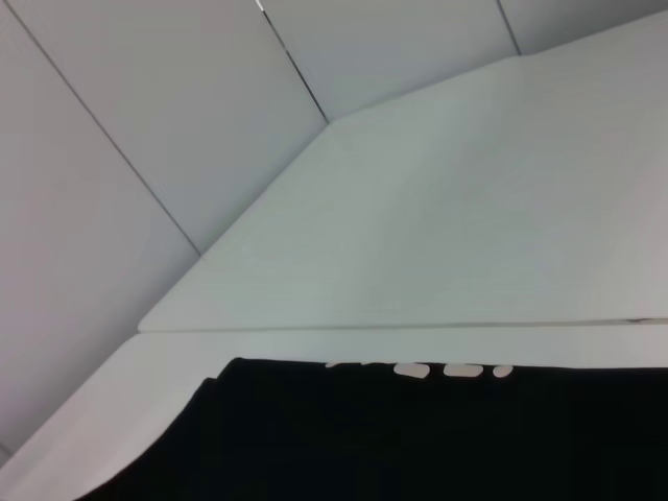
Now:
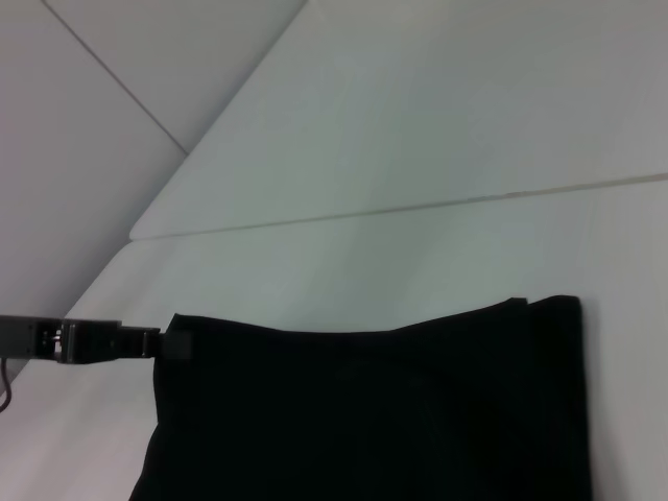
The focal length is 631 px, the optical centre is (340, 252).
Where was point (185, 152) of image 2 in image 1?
[198, 253]
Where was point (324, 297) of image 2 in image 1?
hidden
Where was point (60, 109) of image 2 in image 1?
[90, 205]
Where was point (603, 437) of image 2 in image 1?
out of view
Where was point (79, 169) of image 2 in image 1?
[99, 261]
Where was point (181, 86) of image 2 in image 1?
[202, 192]
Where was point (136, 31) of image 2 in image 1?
[167, 142]
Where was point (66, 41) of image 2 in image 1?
[104, 146]
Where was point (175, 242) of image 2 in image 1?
[180, 336]
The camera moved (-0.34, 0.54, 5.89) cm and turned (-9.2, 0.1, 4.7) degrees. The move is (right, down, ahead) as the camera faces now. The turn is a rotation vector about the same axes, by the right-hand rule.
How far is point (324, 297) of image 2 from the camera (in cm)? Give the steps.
Same point in image 1: hidden, so can't triangulate
Depth: about 49.8 cm
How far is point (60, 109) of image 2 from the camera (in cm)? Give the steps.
Same point in image 1: (90, 205)
Lens distortion: small
Without the rotation = (90, 205) rotated by (9.2, -0.1, -4.7) degrees = (76, 123)
Disparity in x = 76 - 60 = 16 px
Pixels from centre = 76 - 340 = -264 px
Depth = (focal length * move right - pixels from centre * move ahead) / disparity = (631 * (-0.34) - (-264) * 5.89) / 16 = (-214.54 - (-1554.96)) / 16 = 1340.42 / 16 = 83.8 cm
